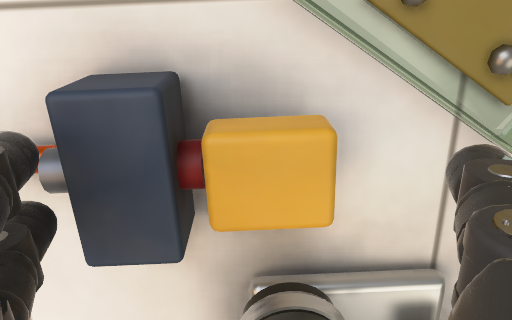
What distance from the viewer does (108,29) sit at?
195 millimetres

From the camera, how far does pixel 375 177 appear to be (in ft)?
0.753

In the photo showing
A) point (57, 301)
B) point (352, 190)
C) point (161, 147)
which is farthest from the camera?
point (57, 301)

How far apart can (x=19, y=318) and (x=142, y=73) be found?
0.127 meters

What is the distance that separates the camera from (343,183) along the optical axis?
0.757 feet

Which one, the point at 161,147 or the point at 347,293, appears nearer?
the point at 161,147

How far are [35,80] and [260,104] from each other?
122 mm

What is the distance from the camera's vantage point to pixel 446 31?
193 mm

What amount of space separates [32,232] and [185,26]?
120mm

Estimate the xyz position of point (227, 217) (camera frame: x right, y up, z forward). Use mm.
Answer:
(-13, -27, 175)

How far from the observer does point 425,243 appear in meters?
0.248

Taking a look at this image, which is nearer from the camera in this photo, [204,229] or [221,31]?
[221,31]

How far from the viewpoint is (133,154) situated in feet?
0.551

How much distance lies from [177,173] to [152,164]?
18 millimetres

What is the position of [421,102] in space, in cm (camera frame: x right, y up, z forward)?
(9.3, 3.2, 21.3)

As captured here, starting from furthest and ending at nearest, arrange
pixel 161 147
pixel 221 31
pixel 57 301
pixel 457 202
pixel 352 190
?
1. pixel 57 301
2. pixel 352 190
3. pixel 221 31
4. pixel 161 147
5. pixel 457 202

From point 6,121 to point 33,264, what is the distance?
0.121 meters

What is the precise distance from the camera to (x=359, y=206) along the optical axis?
237 mm

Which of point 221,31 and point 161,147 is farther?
point 221,31

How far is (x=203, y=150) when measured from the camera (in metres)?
0.165

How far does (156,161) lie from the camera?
169mm

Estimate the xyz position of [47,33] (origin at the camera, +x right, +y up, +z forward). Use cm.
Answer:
(-10.8, 6.5, 19.6)

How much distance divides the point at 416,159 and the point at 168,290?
7.18 inches
